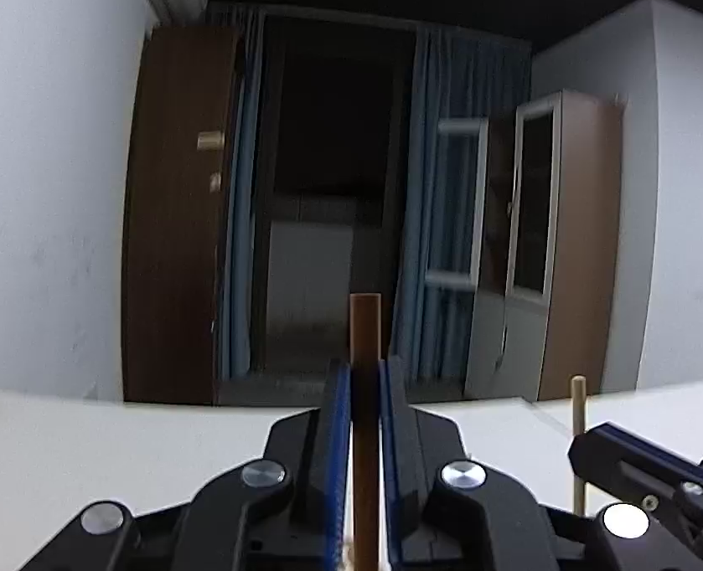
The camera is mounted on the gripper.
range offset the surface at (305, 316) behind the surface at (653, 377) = 1.49 m
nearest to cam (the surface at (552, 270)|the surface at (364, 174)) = The surface at (552, 270)
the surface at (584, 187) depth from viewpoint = 2.25 m
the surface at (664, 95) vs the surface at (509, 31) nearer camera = The surface at (664, 95)
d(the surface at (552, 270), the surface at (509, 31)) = 1.92 m
